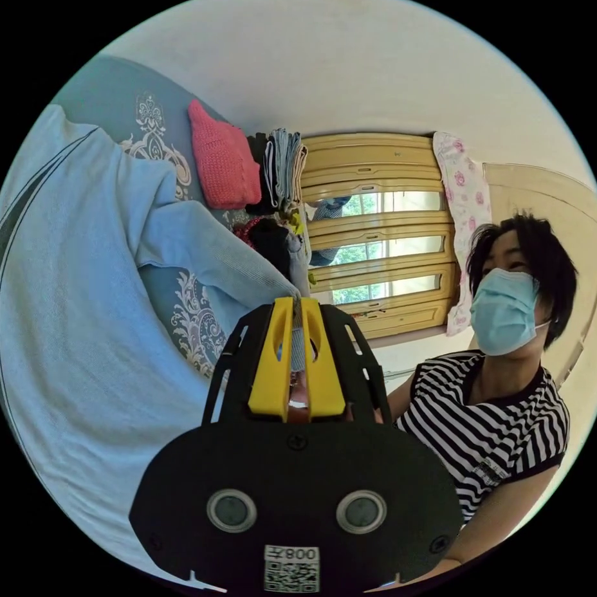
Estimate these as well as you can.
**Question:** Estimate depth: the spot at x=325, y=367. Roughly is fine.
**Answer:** about 0.08 meters

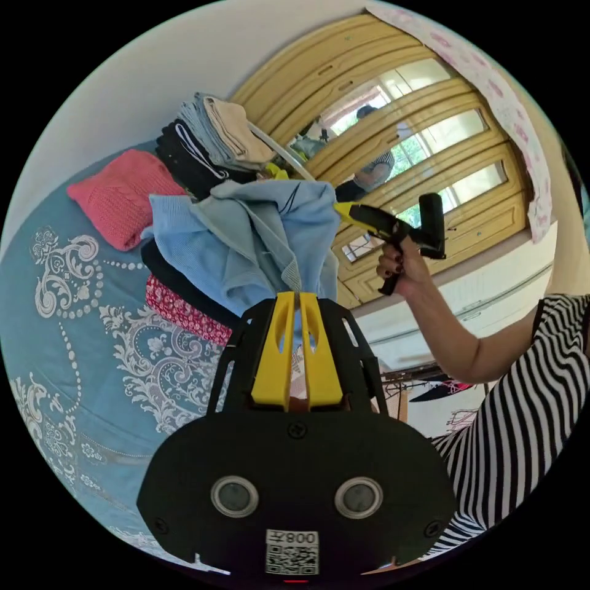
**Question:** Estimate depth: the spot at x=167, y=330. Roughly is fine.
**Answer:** about 0.34 meters

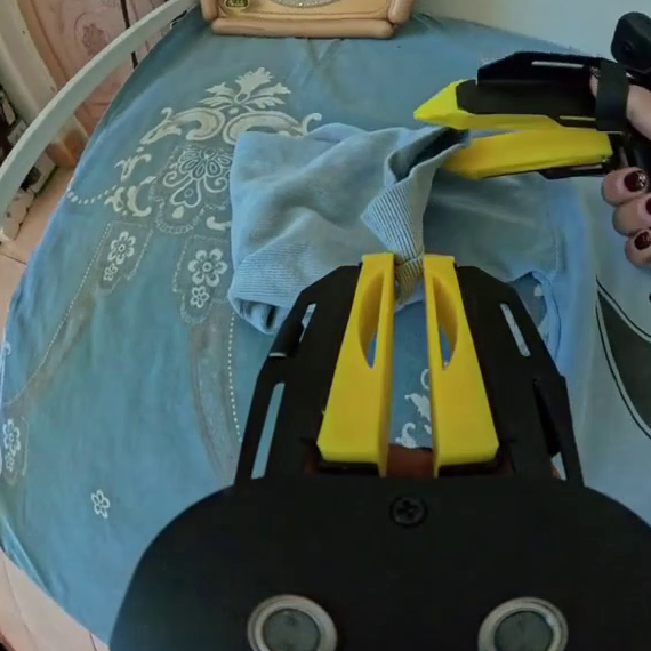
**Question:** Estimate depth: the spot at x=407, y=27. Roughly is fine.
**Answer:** about 0.43 meters

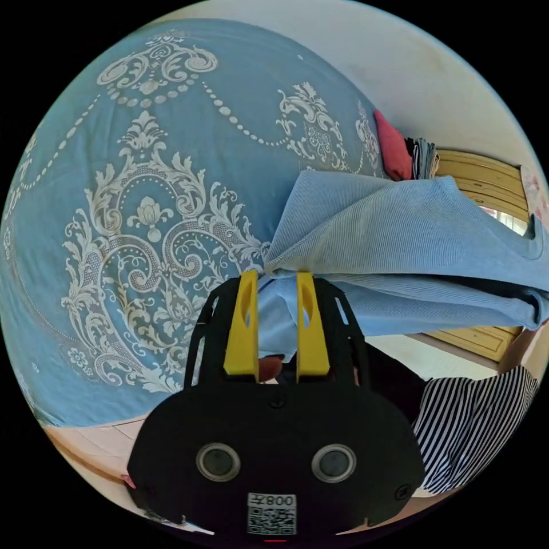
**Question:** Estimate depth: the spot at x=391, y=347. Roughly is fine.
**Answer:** about 1.79 meters

